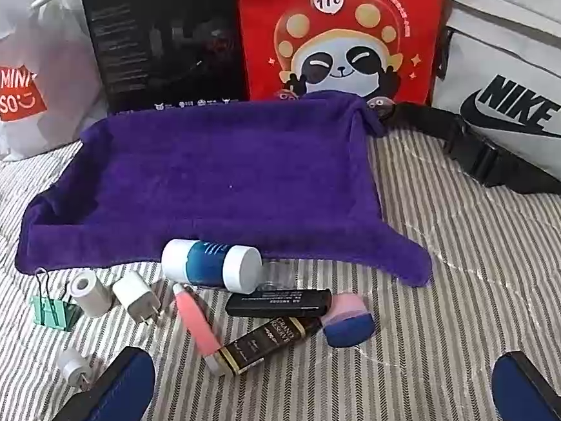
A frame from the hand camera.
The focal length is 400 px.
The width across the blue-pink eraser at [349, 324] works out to 0.035 meters.
